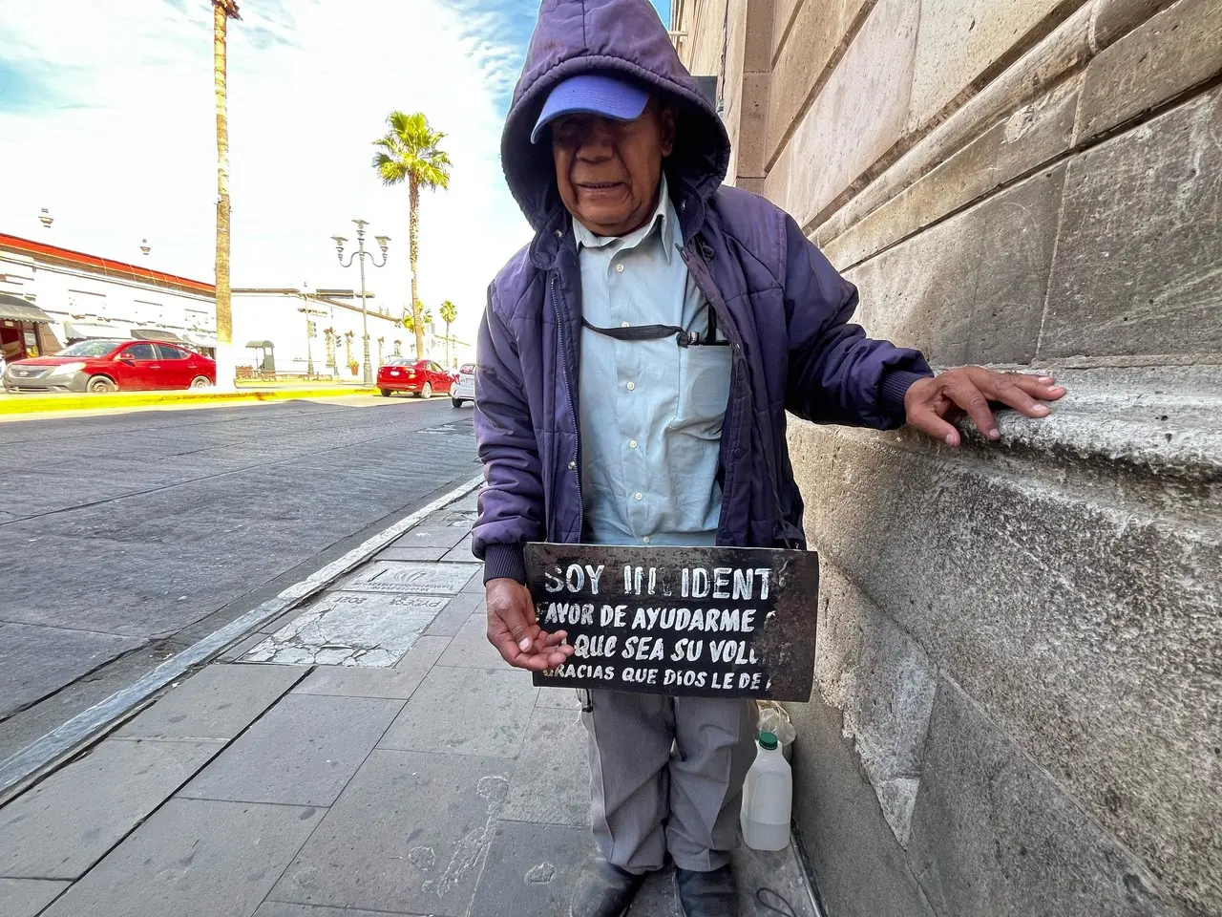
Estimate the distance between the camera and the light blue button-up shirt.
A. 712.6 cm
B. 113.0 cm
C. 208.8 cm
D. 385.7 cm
B. 113.0 cm
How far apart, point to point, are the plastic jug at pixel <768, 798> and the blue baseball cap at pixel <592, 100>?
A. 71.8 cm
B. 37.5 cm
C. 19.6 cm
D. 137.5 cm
D. 137.5 cm
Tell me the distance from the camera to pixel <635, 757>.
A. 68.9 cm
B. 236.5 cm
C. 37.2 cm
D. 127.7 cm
D. 127.7 cm
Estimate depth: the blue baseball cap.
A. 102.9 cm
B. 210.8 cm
A. 102.9 cm
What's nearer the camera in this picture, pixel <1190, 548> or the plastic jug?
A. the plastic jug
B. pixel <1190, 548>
B. pixel <1190, 548>
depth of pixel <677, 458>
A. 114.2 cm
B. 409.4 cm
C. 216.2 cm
A. 114.2 cm
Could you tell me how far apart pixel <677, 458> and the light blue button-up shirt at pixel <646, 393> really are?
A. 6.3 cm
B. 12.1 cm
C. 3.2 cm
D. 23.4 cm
B. 12.1 cm
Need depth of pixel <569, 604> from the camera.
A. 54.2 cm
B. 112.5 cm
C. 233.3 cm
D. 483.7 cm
B. 112.5 cm
